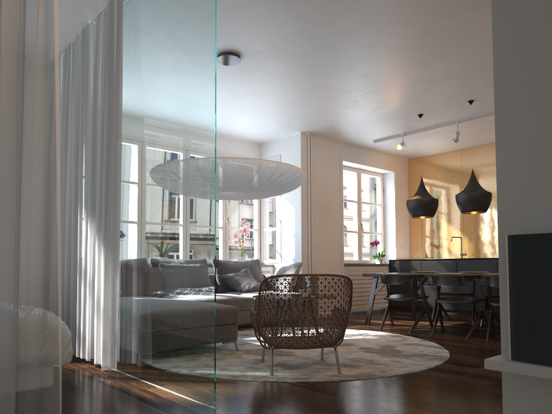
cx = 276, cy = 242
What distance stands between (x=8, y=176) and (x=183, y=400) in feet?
5.00

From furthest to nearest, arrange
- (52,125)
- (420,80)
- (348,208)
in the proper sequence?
(348,208) → (420,80) → (52,125)

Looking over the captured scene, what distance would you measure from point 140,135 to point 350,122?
13.1ft

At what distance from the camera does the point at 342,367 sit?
3.56 m

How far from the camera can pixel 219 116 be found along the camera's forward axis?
641 centimetres

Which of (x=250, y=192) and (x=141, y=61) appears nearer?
(x=141, y=61)

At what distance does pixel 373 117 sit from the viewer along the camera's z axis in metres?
6.46

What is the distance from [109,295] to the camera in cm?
334

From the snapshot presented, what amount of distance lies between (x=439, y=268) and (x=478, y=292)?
268cm

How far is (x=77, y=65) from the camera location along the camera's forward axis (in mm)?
4091

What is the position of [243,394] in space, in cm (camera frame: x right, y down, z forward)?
(-19, 91, 286)

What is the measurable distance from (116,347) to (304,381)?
4.37 ft

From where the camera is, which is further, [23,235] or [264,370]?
[264,370]

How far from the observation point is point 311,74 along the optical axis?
5023mm

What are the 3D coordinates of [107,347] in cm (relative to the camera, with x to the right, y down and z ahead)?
(-117, 73, 331)

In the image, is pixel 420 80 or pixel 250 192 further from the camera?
pixel 420 80

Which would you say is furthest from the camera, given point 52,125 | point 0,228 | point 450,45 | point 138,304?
point 450,45

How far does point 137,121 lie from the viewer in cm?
341

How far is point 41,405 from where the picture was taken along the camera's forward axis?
2009 millimetres

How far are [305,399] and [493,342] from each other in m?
2.85

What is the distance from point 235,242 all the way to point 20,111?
17.7ft

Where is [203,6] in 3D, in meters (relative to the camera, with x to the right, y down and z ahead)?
(-0.42, -1.38, 2.79)

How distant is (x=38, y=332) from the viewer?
2.00 metres
